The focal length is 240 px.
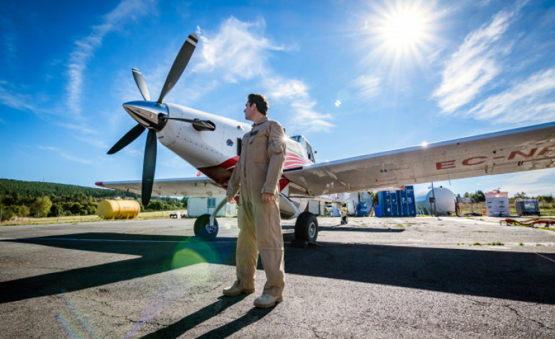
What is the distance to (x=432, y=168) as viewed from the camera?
693cm

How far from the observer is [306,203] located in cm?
901

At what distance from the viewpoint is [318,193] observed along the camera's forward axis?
29.3ft

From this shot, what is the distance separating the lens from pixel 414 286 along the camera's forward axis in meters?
2.59

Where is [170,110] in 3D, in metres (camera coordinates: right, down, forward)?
(-2.29, -1.27, 5.06)

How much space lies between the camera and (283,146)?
2.48 m

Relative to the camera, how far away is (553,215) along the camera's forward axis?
2350cm

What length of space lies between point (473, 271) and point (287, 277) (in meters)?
2.50

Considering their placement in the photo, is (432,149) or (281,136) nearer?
(281,136)

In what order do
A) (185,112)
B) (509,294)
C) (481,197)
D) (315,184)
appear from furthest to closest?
(481,197)
(315,184)
(185,112)
(509,294)

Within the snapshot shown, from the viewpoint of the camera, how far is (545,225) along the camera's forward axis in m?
11.9

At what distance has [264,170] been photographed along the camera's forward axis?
2.50 metres

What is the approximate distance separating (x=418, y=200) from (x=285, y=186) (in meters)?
35.8

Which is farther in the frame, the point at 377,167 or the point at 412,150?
the point at 377,167

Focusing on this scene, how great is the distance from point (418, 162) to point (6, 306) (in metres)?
7.69

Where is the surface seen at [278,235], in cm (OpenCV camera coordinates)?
(1, 65, 232)

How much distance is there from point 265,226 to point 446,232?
9.12 m

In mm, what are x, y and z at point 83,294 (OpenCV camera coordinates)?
(-1998, 1289, 2438)

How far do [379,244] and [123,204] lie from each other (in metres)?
29.6

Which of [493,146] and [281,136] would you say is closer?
[281,136]

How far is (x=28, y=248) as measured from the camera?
5.65m

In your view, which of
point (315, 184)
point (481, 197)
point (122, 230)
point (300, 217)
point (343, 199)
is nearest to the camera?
point (300, 217)

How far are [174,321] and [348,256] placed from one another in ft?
11.1
